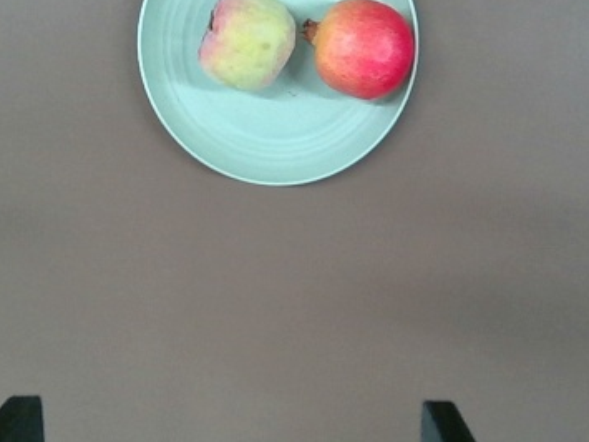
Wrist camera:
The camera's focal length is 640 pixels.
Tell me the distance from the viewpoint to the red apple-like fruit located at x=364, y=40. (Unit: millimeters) 479 mm
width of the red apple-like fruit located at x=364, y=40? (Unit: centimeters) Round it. 8 cm
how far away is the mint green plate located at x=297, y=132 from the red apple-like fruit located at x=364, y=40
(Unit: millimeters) 107 mm
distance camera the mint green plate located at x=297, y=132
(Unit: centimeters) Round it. 55 cm
